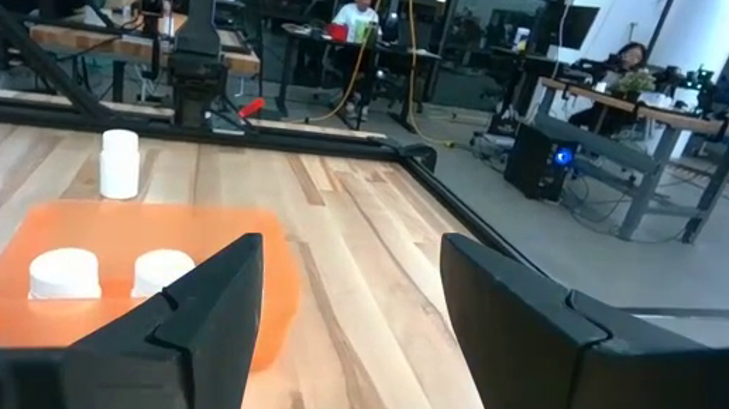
### Tool tip moves 43cm along its heading. Still short of the basket @ (117, 234) afterwards?
nope

### The gripper needs to line up with the basket @ (117, 234); what side-to-side move does that take?
left: 17.1cm

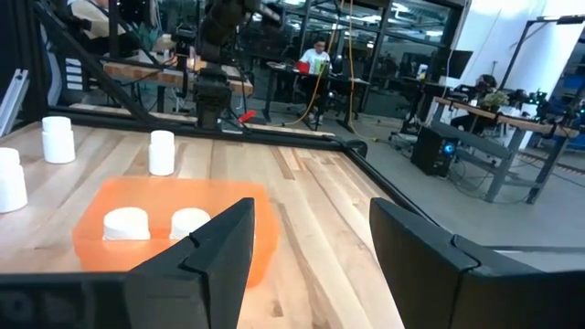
### Tool tip moves 13cm along its heading. Still short of the basket @ (169, 194) afterwards?
yep

### The gripper needs to line up with the basket @ (169, 194); what side-to-side move does that take?
left: 16.1cm

